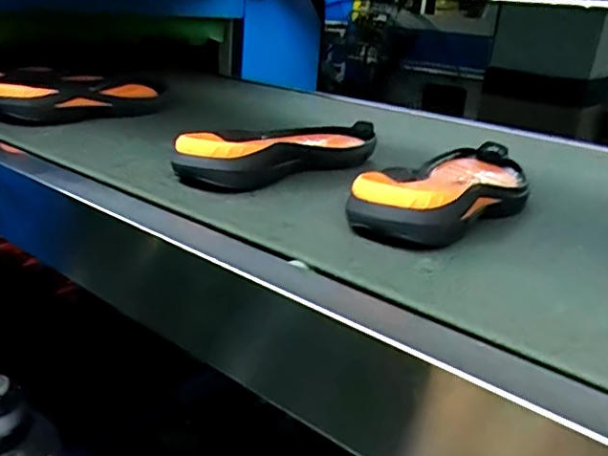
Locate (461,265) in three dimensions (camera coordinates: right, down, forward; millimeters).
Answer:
(128, 30, 472)

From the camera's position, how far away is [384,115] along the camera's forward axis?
94.8 cm

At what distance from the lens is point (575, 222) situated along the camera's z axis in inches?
23.23

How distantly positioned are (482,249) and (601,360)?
166 millimetres

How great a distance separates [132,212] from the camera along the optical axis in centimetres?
50.7

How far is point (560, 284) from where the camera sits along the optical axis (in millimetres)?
452

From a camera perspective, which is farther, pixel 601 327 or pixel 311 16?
pixel 311 16

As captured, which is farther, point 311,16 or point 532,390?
point 311,16

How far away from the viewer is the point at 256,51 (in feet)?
4.811

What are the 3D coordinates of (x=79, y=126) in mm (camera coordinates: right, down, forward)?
(-319, -144, 819)

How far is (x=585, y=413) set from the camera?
0.302 meters

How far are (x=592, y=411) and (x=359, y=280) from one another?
174 mm

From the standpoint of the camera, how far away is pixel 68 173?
2.073ft

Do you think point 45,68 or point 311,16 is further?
point 311,16

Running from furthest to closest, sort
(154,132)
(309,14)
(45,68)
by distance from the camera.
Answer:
(309,14)
(45,68)
(154,132)

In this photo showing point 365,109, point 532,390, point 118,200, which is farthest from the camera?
point 365,109

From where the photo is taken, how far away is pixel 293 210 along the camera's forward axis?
55.2 centimetres

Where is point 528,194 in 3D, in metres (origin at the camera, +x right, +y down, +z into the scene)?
(0.243, -0.036, 0.627)

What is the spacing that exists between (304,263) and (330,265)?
2.1cm

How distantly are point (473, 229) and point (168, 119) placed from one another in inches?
19.81

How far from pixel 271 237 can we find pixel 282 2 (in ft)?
3.191

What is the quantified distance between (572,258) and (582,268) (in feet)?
0.061

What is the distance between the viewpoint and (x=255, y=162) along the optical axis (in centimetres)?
59.0
